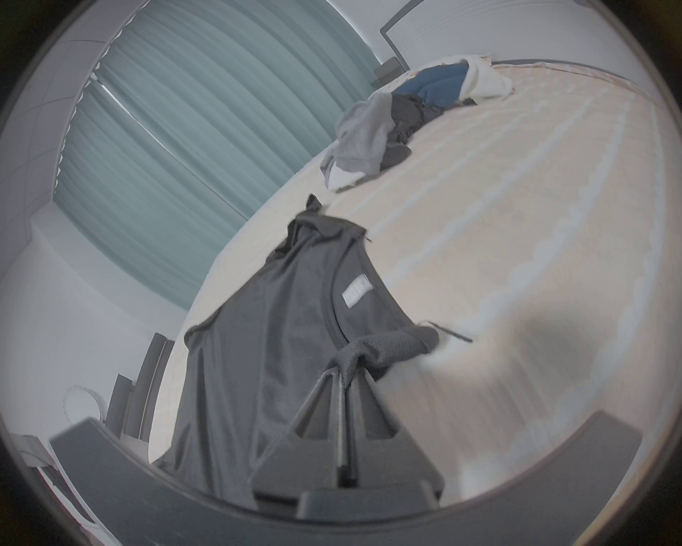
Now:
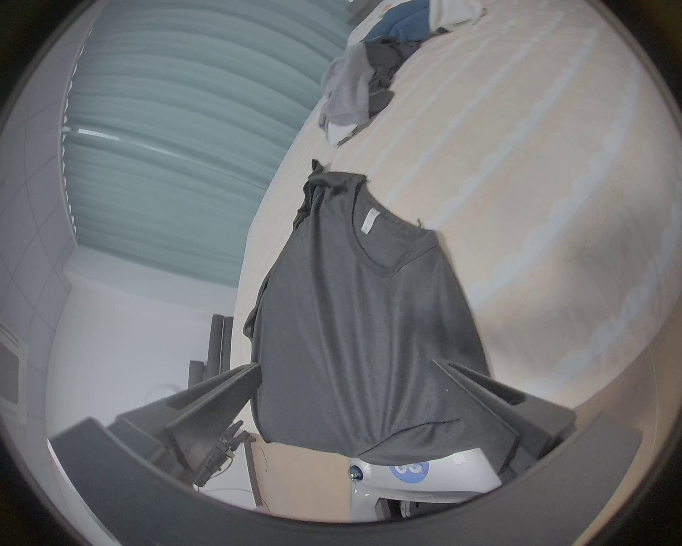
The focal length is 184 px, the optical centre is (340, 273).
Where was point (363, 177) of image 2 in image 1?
[363, 232]
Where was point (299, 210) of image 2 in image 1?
[277, 249]
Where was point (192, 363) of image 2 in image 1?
[120, 378]
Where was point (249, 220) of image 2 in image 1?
[221, 245]
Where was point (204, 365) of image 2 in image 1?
[132, 384]
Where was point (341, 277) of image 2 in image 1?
[312, 362]
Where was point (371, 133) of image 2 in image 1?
[380, 186]
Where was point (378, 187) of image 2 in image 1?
[384, 250]
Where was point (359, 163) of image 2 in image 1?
[362, 215]
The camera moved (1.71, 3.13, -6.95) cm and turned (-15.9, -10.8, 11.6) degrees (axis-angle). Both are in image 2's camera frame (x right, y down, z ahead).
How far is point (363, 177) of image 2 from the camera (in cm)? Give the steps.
Same point in image 1: (363, 232)
Lens distortion: small
Corrected for the turn = (363, 232) rotated by (15.9, 10.8, -11.6) degrees = (388, 162)
Disparity in x = 388 - 363 = 25 px
Pixels from centre = 388 - 340 = 48 px
Depth = (focal length × move right - pixels from centre × move ahead) / disparity = (184 × 1.71 - 48 × (-6.95)) / 25 = (314.64 - (-333.6)) / 25 = 648.24 / 25 = 25.9 cm
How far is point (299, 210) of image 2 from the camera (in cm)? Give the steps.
Same point in image 1: (277, 249)
Lens distortion: small
Corrected for the turn = (277, 249) rotated by (15.9, 10.8, -11.6) degrees = (302, 207)
Disparity in x = 302 - 299 = 3 px, too small to triangulate
Depth ≈ 38.6 cm
